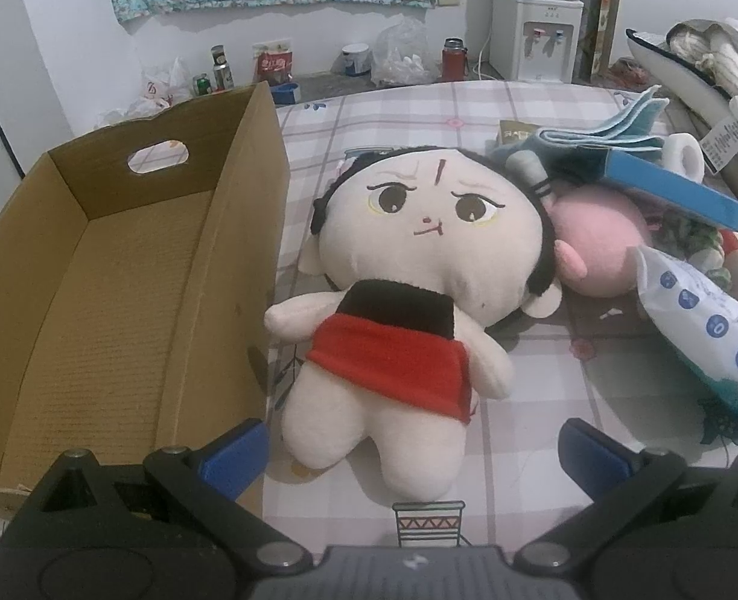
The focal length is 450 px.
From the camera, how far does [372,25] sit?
1.52 m

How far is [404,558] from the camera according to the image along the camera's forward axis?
58 millimetres

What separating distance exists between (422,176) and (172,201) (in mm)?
344

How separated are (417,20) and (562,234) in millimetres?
1606

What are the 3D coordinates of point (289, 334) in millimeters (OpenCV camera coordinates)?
(-47, 20, 263)

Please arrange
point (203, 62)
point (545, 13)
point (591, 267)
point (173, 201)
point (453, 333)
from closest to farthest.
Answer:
point (453, 333) → point (591, 267) → point (173, 201) → point (545, 13) → point (203, 62)

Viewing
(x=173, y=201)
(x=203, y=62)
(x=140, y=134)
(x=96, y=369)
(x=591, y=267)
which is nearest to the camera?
(x=591, y=267)

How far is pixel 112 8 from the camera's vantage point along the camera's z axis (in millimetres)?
1249

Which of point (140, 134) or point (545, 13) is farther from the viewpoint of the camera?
point (545, 13)

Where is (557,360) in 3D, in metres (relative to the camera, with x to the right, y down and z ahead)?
(0.130, 0.041, 0.293)

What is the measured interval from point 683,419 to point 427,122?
417 mm

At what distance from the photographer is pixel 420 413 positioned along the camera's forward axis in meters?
0.23

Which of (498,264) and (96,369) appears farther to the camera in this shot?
(96,369)

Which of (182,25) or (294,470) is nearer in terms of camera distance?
(294,470)

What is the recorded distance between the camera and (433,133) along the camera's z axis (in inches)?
19.26

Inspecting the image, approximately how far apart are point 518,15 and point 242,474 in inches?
65.72

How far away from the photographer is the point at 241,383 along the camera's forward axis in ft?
0.86

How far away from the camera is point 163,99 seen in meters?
1.35

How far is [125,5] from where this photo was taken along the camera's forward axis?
1.27 metres

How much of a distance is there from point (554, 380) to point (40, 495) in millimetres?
288

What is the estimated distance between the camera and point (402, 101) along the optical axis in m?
0.55

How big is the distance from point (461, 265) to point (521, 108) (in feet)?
1.26

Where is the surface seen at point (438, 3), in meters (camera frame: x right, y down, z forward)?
(0.237, -1.146, 1.461)
